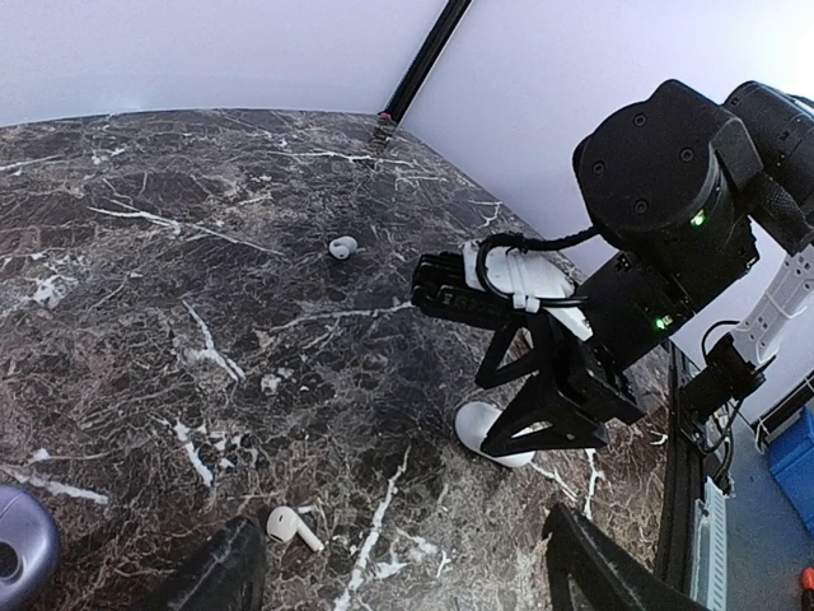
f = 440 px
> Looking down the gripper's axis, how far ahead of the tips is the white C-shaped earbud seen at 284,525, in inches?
Ignoring sideways offset, the white C-shaped earbud seen at 284,525 is ahead of the fingertips along the approach axis by 2.7 in.
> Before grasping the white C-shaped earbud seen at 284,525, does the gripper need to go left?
Yes
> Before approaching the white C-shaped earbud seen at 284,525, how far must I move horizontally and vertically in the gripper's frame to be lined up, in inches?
Aligning the claw with the white C-shaped earbud seen at 284,525 in gripper coordinates takes 2.3 in to the left and 3.4 in down.
